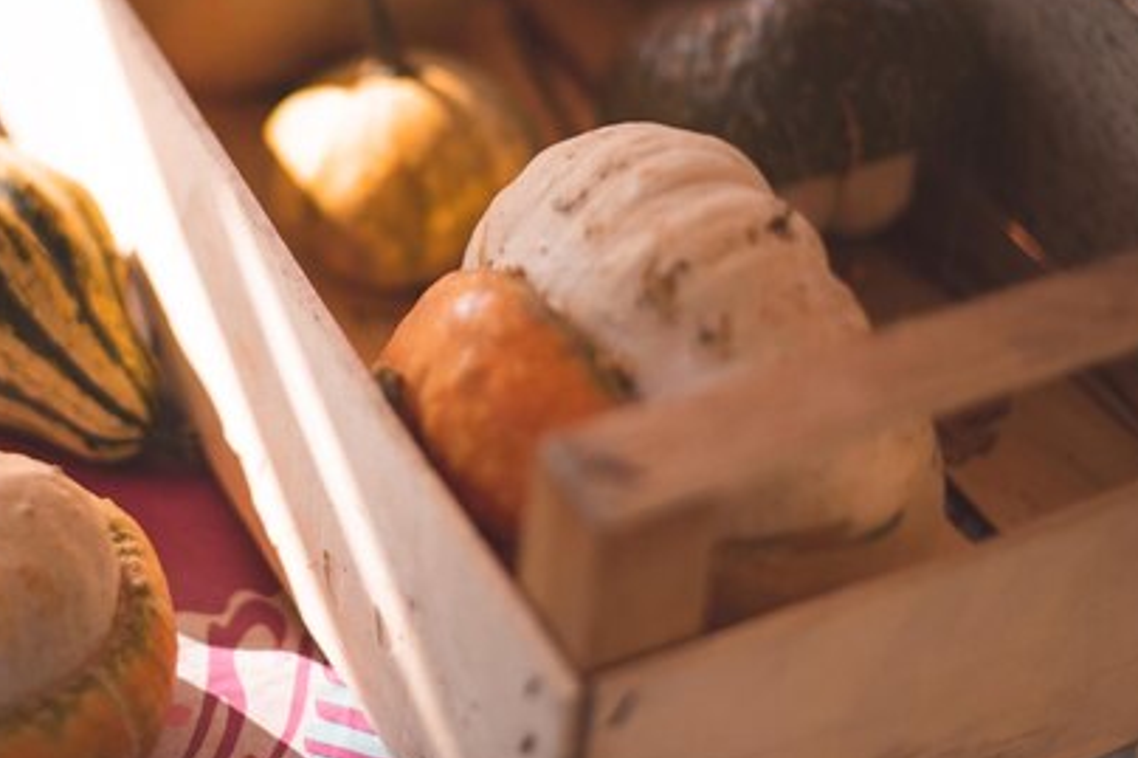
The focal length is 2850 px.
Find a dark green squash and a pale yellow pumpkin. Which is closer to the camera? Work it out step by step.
Dark green squash: at (812, 83), depth ≈ 99.4 cm
Pale yellow pumpkin: at (702, 317), depth ≈ 79.0 cm
Comparison: 79.0 < 99.4
Answer: pale yellow pumpkin
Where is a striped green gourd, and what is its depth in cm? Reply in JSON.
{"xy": [4, 297], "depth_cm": 94.1}
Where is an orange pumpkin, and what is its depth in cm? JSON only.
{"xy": [494, 387], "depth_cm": 79.8}
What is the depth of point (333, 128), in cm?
100.7
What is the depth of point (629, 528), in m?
0.700
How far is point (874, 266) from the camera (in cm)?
103.3
